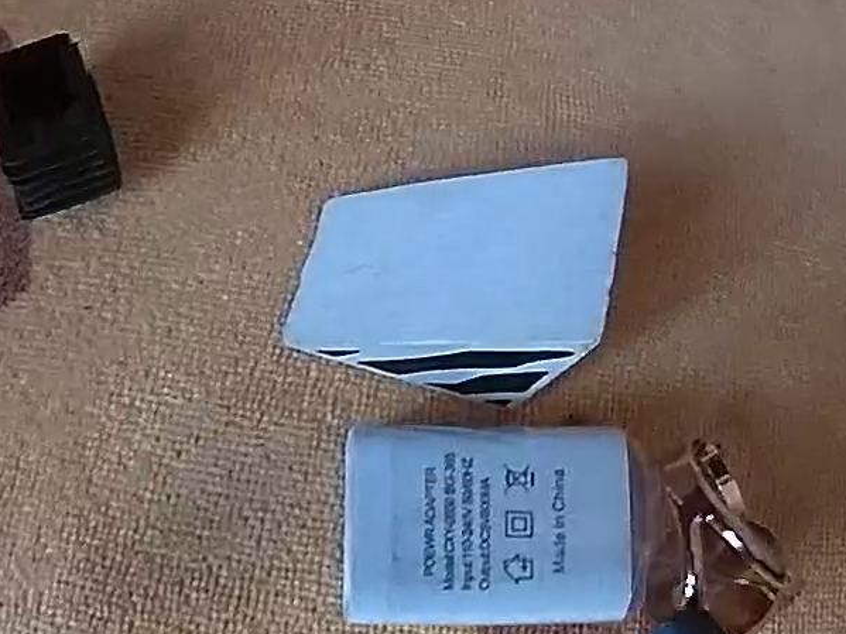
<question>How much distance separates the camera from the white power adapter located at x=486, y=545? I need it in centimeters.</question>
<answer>Its depth is about 12.1cm.</answer>
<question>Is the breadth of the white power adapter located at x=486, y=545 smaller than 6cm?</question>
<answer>Yes</answer>
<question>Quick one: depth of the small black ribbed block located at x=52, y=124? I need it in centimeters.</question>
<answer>13.9cm, roughly.</answer>
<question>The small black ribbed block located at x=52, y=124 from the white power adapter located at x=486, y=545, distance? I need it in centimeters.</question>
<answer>Looks like 9.7cm.</answer>
